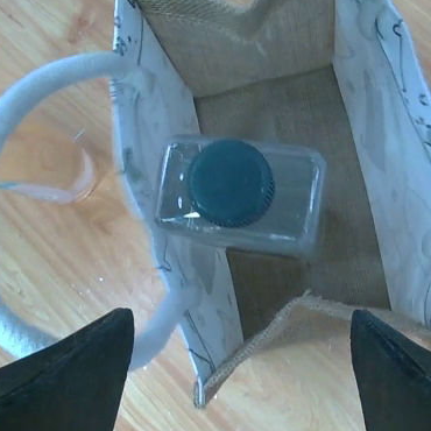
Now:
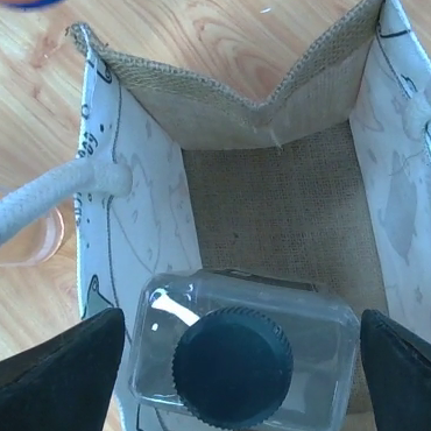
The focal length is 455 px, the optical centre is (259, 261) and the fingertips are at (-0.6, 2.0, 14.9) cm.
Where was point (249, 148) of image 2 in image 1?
[247, 83]
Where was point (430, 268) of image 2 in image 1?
[398, 161]
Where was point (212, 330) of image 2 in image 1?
[214, 150]
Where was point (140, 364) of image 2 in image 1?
[161, 199]
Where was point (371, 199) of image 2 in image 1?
[354, 129]
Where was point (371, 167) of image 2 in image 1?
[351, 98]
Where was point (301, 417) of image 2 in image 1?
[282, 227]
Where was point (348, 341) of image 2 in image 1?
[319, 173]
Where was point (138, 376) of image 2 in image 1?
[160, 208]
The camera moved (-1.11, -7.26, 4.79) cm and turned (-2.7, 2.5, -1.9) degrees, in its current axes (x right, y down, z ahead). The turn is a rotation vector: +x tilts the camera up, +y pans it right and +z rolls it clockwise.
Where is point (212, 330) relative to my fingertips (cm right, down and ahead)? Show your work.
Match in image 1: (214, 150)
Lens distortion: small
With the camera's turn undone = (214, 150) rotated by (2.7, -2.5, 1.9) degrees = (197, 125)
Shift in y = 125 - 330 = -205 px
Pixels from centre = 125 - 261 = -136 px
Depth = (focal length * move down - pixels from centre * move ahead) / shift = (455 * (-7.26) - (-136) * 4.79) / (-205) = (-3303.3 - (-651.44)) / (-205) = -2651.86 / (-205) = 12.9 cm
Right of the camera = (x - centre x) * depth / focal length = (212 - 259) * 12.9 / 455 = -1.3 cm
Down from the camera = (y - centre y) * depth / focal length = (330 - 261) * 12.9 / 455 = 2.0 cm
Offset = (right, down, depth) - fingertips = (-1.3, 2.0, 12.9) - (-0.6, 2.0, 14.9) = (-0.7, 0.0, -2.0) cm
Between the fingers? maybe
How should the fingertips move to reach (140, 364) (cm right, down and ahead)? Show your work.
Match in image 1: (161, 199)
Lens distortion: small
With the camera's turn undone = (161, 199) rotated by (2.7, -2.5, 1.9) degrees = (142, 173)
Shift in y = 173 - 364 = -191 px
Pixels from centre = 173 - 261 = -88 px
Depth = (focal length * move down - pixels from centre * move ahead) / shift = (455 * (-7.26) - (-88) * 4.79) / (-191) = (-3303.3 - (-421.52)) / (-191) = -2881.78 / (-191) = 15.1 cm
Right of the camera = (x - centre x) * depth / focal length = (140 - 259) * 15.1 / 455 = -3.9 cm
Down from the camera = (y - centre y) * depth / focal length = (364 - 261) * 15.1 / 455 = 3.4 cm
Offset = (right, down, depth) - fingertips = (-3.9, 3.4, 15.1) - (-0.6, 2.0, 14.9) = (-3.3, 1.4, 0.2) cm
Between the fingers? maybe
